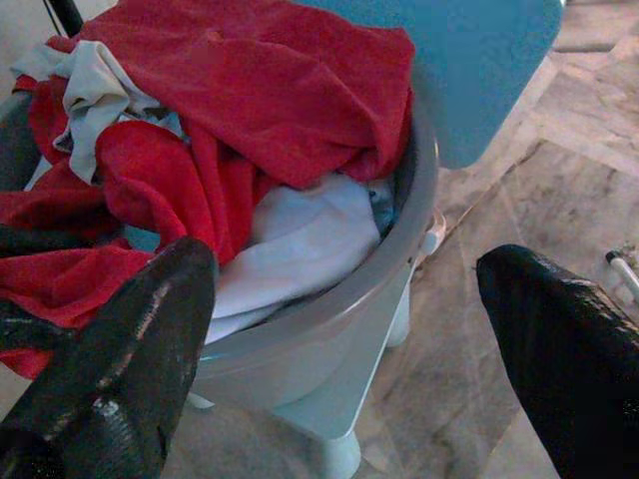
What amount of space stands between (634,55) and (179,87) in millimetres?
1552

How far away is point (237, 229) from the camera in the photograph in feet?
0.71

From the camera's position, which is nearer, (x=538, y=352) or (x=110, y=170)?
(x=538, y=352)

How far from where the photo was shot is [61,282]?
16.3cm

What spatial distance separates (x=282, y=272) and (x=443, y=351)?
657mm

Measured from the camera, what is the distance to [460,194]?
0.98 m

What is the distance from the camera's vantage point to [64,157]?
0.856ft

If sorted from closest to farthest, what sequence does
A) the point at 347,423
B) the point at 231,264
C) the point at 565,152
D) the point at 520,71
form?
the point at 231,264
the point at 520,71
the point at 347,423
the point at 565,152

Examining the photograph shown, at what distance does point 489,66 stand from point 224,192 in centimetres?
26.3

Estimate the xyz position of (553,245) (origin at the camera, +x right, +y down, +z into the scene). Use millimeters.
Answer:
(521, 28, 890)

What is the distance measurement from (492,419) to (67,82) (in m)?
0.77

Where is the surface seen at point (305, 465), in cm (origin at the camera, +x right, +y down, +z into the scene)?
(-2.6, 39.1, 67.1)

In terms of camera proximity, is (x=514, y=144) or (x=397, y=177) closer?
(x=397, y=177)

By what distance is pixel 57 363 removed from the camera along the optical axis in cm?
5.8

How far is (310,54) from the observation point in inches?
10.59

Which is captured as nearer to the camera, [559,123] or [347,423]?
[347,423]

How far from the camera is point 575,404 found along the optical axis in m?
0.07

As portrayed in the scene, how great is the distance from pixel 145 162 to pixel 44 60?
0.17m

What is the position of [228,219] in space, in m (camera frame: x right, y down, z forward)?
(-0.049, -0.008, 0.212)

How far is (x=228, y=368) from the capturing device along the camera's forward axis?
0.583 feet

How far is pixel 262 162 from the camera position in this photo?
238 mm

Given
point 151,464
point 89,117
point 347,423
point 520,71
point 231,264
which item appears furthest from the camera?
point 347,423

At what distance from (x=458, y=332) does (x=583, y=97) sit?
0.85 m
